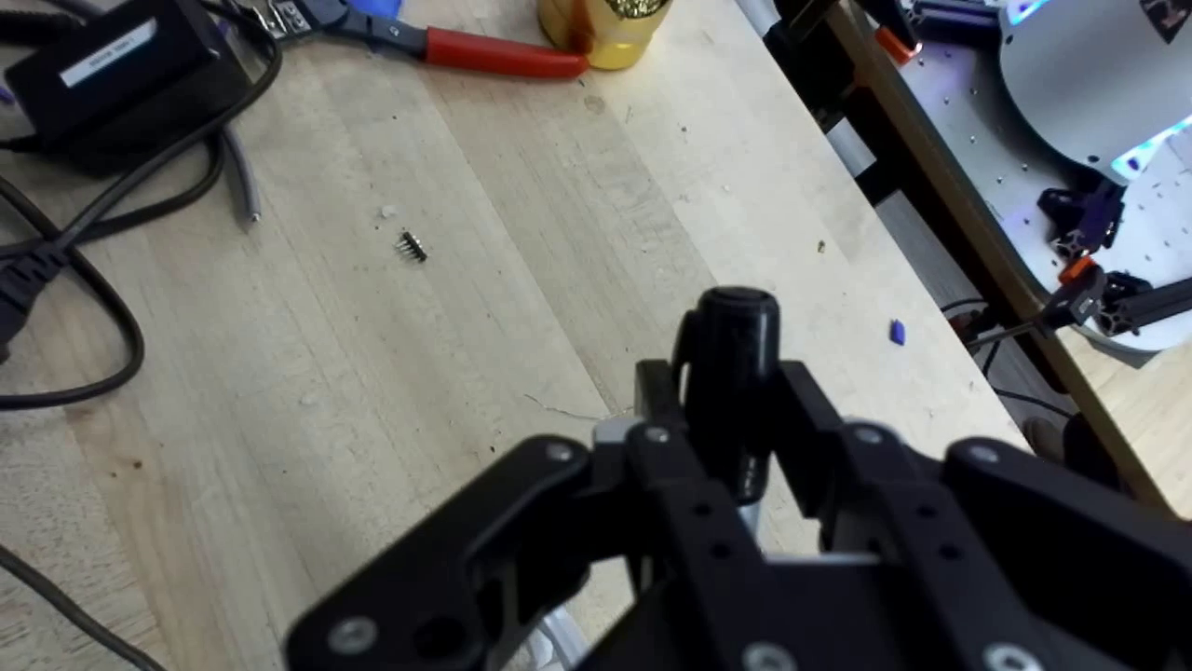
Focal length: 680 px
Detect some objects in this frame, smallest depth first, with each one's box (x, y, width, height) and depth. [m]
black power cable: [0, 544, 166, 127]; 0.176 m
black power cable: [0, 0, 282, 411]; 0.232 m
black power adapter: [5, 0, 246, 176]; 0.245 m
black power cable: [0, 137, 227, 124]; 0.287 m
red handled crimping tool: [238, 0, 351, 78]; 0.353 m

